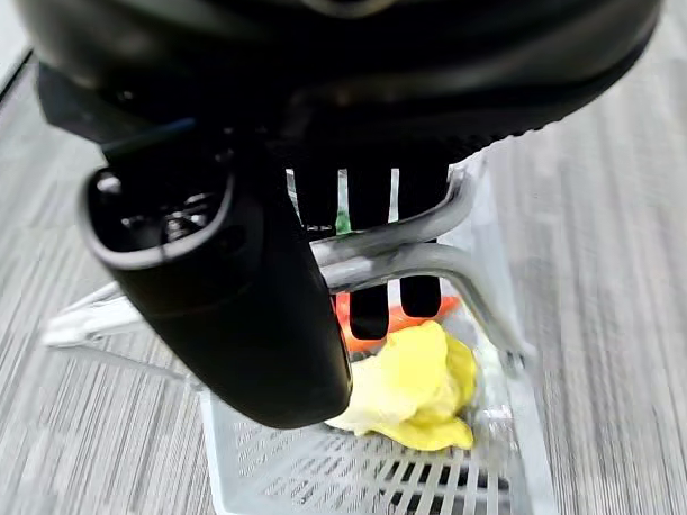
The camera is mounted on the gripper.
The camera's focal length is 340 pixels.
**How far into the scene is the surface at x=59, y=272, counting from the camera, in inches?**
40.6in

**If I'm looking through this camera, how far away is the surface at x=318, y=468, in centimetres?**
31.5cm

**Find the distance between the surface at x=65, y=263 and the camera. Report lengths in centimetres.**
104.1cm

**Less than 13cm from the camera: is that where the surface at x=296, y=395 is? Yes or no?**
yes

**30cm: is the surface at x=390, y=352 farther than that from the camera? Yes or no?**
yes

